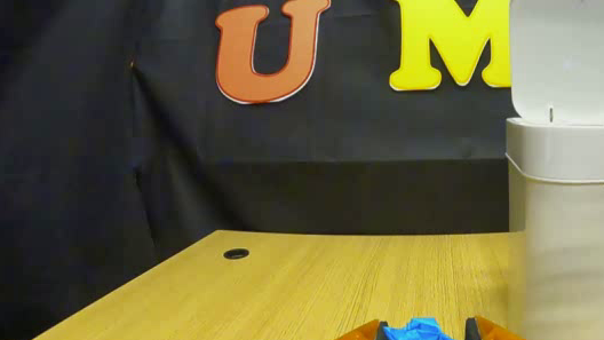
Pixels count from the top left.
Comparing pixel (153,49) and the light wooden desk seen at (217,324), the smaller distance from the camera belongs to the light wooden desk seen at (217,324).
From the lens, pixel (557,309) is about 23.3 cm away.
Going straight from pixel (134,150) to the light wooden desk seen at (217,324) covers 56.9 cm.
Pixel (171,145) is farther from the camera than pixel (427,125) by 17.9 cm.
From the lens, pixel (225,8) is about 82.2 cm away.
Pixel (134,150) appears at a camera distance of 87.6 cm.
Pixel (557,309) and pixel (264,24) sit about 82.7 cm from each other.
